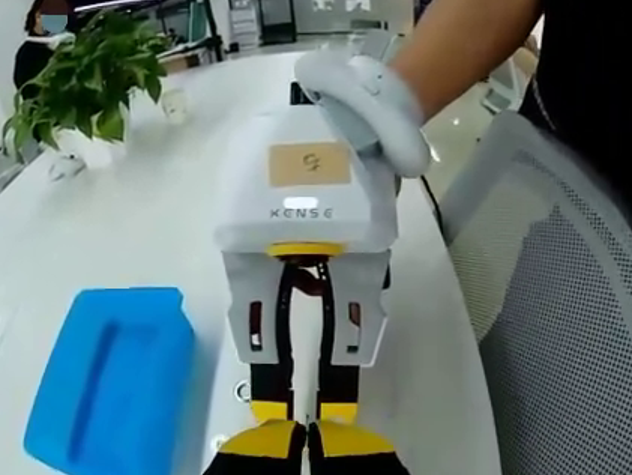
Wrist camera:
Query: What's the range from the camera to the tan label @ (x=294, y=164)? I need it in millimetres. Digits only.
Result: 94
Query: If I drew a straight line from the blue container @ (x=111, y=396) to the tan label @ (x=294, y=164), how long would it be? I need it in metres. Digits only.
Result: 0.259
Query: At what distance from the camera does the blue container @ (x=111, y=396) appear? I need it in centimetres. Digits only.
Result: 23.2
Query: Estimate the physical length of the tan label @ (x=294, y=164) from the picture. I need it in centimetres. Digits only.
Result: 2.5
